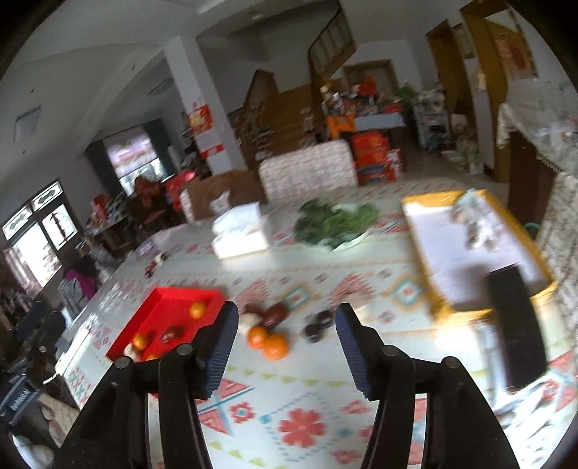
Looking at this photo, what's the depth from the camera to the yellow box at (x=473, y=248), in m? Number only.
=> 0.29
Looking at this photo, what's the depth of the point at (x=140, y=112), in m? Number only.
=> 4.41
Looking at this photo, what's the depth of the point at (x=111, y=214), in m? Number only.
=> 3.08
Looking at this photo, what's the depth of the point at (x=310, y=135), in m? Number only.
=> 3.09
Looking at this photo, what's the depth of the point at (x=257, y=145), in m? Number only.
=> 3.54
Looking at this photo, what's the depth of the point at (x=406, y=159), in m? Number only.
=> 2.76
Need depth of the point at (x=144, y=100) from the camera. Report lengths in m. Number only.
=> 3.82
